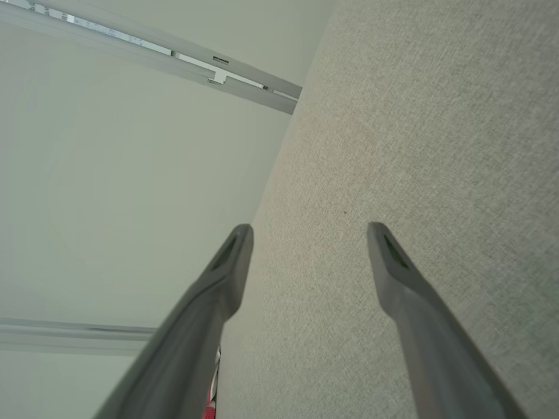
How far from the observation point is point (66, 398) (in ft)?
3.59

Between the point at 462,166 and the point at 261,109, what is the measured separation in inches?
26.77

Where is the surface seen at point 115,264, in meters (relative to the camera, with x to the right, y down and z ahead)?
(-0.545, 0.184, 0.986)

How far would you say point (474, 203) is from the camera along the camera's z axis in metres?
0.13

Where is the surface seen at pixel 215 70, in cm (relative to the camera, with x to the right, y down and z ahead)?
(-15.4, -33.8, 70.1)

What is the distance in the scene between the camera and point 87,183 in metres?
0.82

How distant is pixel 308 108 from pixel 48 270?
104.1 centimetres

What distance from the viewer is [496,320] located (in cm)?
12.1

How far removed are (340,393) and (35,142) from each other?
90.8 cm

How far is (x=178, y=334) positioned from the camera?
0.07 meters

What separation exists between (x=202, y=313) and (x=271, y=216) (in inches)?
13.45

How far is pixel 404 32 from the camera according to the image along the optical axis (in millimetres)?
201

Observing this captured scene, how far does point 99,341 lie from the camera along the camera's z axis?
1101 mm

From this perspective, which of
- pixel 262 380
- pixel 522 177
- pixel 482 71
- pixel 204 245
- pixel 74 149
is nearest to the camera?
pixel 522 177

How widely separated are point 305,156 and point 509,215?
0.760 feet

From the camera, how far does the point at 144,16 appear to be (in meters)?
0.62

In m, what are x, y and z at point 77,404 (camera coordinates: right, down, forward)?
(-0.768, 0.742, 1.103)

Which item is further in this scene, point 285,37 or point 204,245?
point 204,245

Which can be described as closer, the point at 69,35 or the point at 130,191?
the point at 69,35

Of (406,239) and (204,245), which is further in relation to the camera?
(204,245)

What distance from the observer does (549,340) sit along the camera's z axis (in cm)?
10.4

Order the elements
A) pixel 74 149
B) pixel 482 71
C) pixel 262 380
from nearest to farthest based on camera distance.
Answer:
pixel 482 71 → pixel 262 380 → pixel 74 149

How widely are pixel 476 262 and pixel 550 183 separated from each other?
0.152 feet
